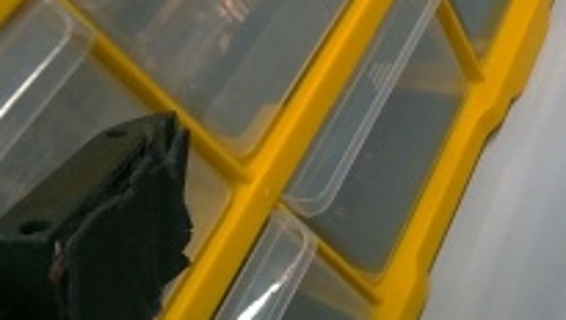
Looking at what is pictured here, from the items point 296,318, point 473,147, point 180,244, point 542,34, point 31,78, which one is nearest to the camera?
point 180,244

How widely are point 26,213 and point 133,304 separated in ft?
0.062

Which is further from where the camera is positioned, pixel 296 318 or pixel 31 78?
pixel 296 318

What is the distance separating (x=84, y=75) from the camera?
14.9 centimetres

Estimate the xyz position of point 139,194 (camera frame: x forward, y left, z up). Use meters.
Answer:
(0.085, 0.019, -0.005)

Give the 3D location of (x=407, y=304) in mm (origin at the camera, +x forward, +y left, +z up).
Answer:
(246, -52, -60)

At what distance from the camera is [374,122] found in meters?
0.234

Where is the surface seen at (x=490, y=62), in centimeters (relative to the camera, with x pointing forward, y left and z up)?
(29.1, -10.5, 5.0)

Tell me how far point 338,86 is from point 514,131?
12.6cm

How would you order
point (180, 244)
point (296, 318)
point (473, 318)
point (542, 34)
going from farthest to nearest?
point (542, 34) > point (473, 318) > point (296, 318) > point (180, 244)

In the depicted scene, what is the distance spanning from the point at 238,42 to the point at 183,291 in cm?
7.5

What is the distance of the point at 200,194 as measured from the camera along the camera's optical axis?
18.2cm

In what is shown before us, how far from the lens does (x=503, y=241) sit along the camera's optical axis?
260 millimetres

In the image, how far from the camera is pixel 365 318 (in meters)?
0.243

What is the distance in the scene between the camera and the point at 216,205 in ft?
0.611

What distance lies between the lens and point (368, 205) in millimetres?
239

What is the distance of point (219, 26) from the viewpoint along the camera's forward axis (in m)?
0.178

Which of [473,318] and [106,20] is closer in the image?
[106,20]

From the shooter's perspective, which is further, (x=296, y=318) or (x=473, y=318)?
(x=473, y=318)

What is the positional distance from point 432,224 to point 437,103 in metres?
0.055

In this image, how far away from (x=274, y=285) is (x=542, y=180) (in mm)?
145

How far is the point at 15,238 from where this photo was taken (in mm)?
69

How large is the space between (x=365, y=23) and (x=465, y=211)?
11.3cm
